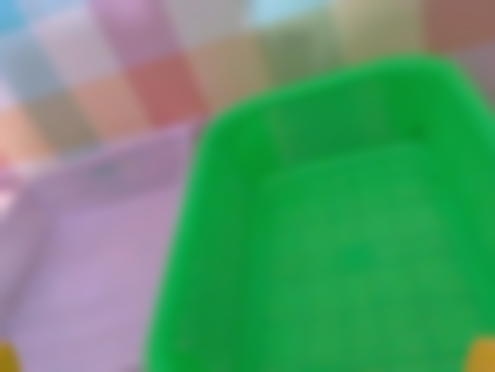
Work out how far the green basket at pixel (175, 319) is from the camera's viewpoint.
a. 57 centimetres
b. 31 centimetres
b. 31 centimetres
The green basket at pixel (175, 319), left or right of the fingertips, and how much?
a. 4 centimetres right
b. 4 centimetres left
b. 4 centimetres left
